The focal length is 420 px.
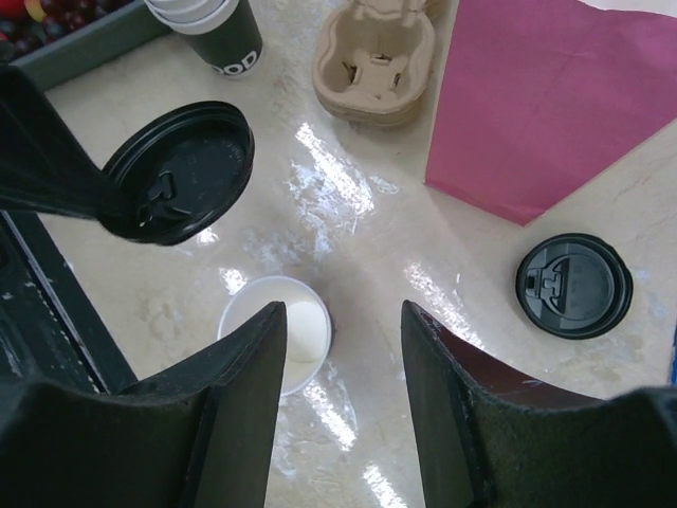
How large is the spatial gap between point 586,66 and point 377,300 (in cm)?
27.4

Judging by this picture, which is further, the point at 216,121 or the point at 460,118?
the point at 460,118

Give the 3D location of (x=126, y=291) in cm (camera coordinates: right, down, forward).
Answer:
(-24.0, 3.4, 44.9)

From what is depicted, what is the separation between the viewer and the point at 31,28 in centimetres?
47.5

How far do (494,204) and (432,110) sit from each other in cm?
12.5

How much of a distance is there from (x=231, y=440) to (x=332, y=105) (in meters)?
0.345

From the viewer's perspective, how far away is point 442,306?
401mm

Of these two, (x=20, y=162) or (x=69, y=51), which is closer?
(x=20, y=162)

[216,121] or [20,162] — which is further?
[216,121]

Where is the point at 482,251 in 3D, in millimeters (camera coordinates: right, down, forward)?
(132, -9, 403)

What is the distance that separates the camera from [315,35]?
460 millimetres

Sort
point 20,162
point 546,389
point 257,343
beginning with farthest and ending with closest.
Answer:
point 20,162
point 257,343
point 546,389

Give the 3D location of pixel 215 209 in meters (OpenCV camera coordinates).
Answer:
(-0.062, -0.024, 0.196)

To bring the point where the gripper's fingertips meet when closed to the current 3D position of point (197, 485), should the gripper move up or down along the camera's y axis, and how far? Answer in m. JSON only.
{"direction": "down", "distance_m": 0.018}

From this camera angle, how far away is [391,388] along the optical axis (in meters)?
0.397

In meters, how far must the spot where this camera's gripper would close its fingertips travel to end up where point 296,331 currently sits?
0.277

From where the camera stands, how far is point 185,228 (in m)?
0.198

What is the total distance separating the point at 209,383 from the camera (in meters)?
0.076

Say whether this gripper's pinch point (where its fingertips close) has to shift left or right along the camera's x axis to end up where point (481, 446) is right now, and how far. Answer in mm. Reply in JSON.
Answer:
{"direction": "right", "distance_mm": 22}

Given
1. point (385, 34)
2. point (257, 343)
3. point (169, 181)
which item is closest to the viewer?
point (257, 343)

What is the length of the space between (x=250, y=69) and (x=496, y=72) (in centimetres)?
33.9

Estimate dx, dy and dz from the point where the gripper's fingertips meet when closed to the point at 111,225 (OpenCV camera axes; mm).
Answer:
(-120, -36, 63)

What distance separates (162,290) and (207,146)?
26.5cm

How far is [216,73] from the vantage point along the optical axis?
1.543ft

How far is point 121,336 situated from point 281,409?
193 millimetres

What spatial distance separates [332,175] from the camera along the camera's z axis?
435mm

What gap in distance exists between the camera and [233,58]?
42.5 cm
